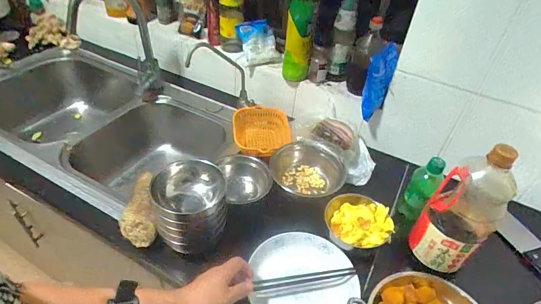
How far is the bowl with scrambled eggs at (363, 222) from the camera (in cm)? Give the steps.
Opposite edges: (325, 222), (393, 222)
True size ≈ 13.6 cm
Size in the image = 393 - 325 = 68 px
Focal length ≈ 340 px
Distance = focal length * true size / size in the image = 340 * 13.6 / 68 = 68.0 cm
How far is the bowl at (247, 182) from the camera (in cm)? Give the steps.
Opposite edges: (236, 154), (250, 203)
True size ≈ 11.8 cm
Size in the image = sqrt((250 - 236)^2 + (203 - 154)^2) = 51 px
Distance = focal length * true size / size in the image = 340 * 11.8 / 51 = 78.7 cm
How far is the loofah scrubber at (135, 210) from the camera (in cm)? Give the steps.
Opposite edges: (141, 173), (146, 247)
True size ≈ 14.5 cm
Size in the image = sqrt((146 - 141)^2 + (247 - 173)^2) = 74 px
Distance = focal length * true size / size in the image = 340 * 14.5 / 74 = 66.6 cm
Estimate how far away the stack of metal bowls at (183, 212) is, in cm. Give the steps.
Opposite edges: (188, 159), (188, 254)
True size ≈ 16.9 cm
Size in the image = 254 - 159 = 95 px
Distance = focal length * true size / size in the image = 340 * 16.9 / 95 = 60.5 cm
